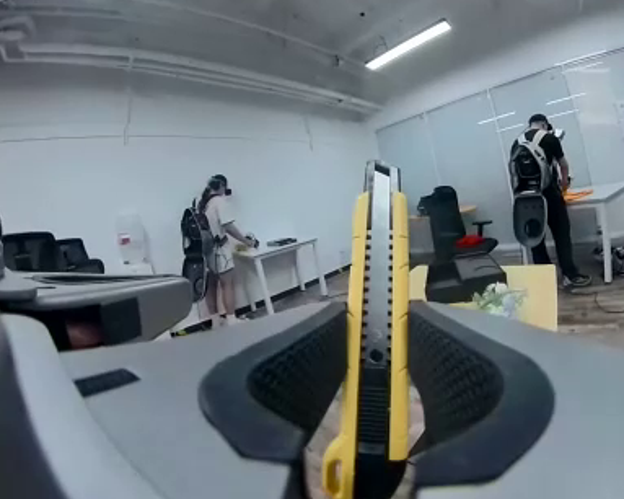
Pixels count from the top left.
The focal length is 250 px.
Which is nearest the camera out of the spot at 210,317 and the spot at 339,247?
the spot at 210,317
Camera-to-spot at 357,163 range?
383 cm
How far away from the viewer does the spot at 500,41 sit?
178 cm
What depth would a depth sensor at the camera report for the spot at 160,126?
227 cm
